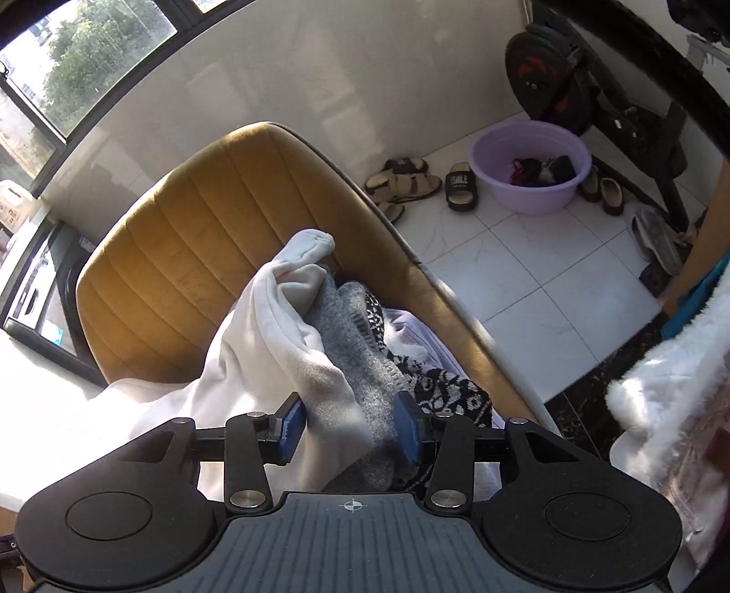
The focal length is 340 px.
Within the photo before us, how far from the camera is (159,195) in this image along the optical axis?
1.069 feet

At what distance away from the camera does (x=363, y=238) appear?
35.8 centimetres

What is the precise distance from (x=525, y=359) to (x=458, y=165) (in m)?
0.85

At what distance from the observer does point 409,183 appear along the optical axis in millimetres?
1303

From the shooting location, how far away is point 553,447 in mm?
72

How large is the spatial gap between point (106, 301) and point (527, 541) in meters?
0.47

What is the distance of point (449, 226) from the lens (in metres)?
1.18

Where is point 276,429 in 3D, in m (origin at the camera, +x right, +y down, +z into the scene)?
(-0.021, 0.032, 0.094)

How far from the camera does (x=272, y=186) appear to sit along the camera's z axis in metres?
0.34

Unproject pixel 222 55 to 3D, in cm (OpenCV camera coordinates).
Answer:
(-44.9, -93.3, 88.7)

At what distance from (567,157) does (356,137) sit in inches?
34.10

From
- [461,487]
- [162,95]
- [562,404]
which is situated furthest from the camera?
[162,95]

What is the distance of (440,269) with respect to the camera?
111.7 centimetres

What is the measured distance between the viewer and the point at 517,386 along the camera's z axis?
275 millimetres

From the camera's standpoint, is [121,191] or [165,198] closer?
[165,198]

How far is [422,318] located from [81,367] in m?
1.16

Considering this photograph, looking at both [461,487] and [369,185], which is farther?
[369,185]

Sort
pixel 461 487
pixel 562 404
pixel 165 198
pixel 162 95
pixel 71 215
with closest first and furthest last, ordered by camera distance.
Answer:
pixel 461 487 < pixel 165 198 < pixel 562 404 < pixel 162 95 < pixel 71 215

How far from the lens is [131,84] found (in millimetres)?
860

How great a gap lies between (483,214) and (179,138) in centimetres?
118.9

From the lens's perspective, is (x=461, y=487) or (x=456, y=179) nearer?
(x=461, y=487)

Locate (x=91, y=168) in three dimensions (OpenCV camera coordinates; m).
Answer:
(-1.051, -0.614, 1.005)

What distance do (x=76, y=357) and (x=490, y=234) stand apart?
1.50m
